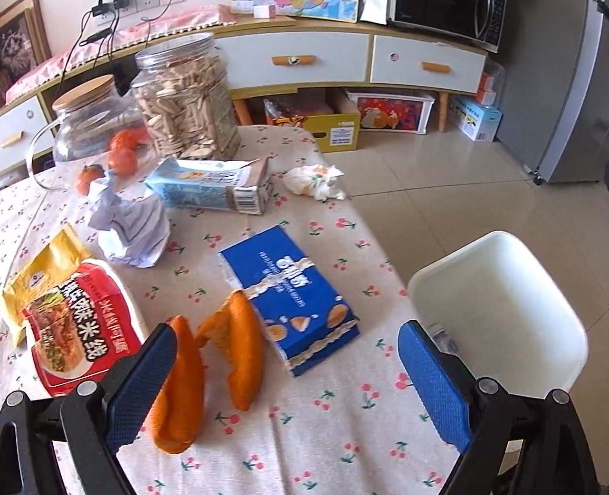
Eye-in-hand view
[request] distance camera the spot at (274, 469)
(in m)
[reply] Somewhere near 0.138 metres.
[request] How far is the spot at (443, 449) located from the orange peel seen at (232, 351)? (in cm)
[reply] It's about 15.9 centimetres.
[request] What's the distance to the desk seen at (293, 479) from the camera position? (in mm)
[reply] Somewhere near 134 millimetres.
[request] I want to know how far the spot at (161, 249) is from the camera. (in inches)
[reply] Estimated at 8.7 inches.
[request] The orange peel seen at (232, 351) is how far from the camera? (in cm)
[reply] Its depth is about 17.4 centimetres.
